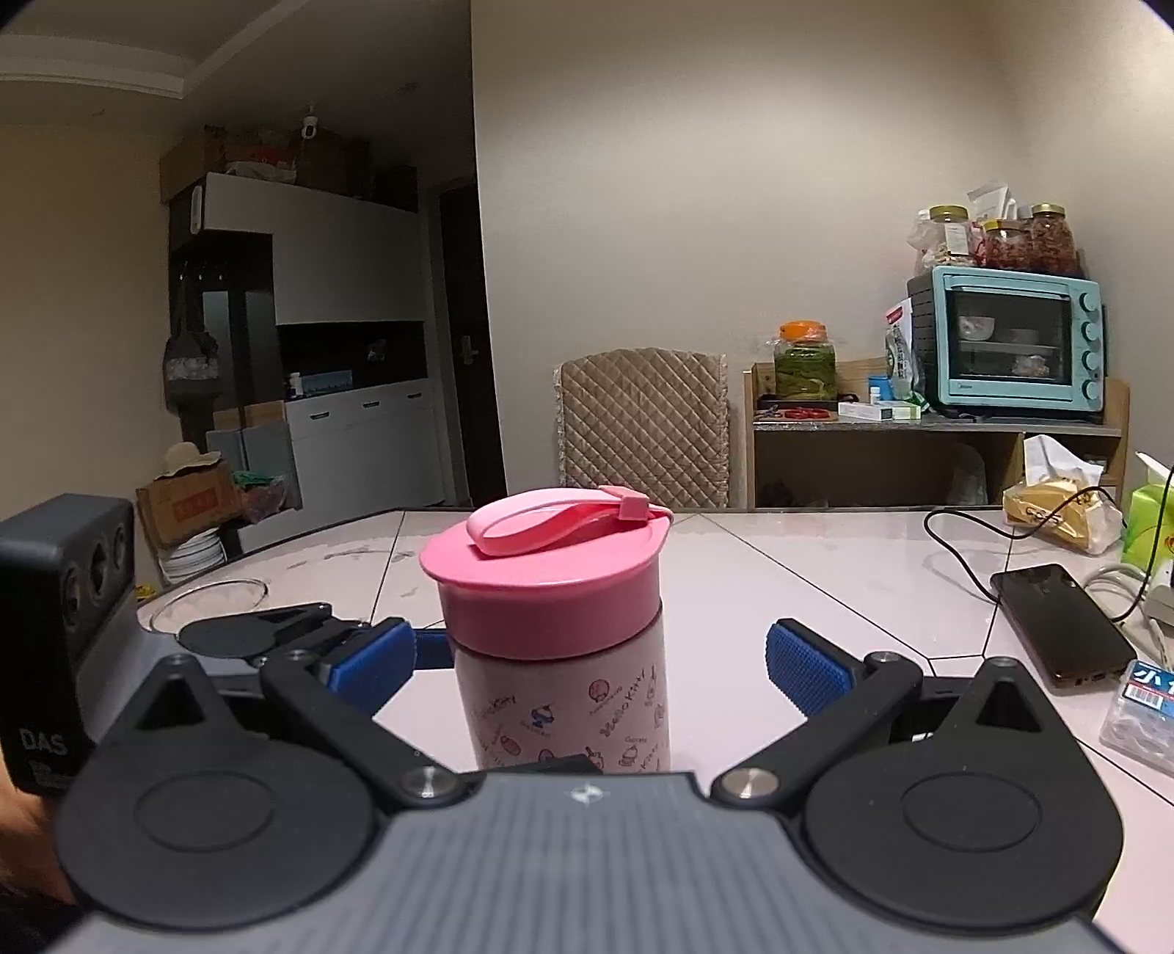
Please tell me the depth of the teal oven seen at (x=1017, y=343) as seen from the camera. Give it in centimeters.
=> about 84.2 cm
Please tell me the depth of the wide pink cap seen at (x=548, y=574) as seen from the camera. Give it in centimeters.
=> about 16.2 cm
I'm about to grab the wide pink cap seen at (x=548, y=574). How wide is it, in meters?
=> about 0.071 m
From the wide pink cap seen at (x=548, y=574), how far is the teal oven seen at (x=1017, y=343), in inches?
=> about 46.4 in
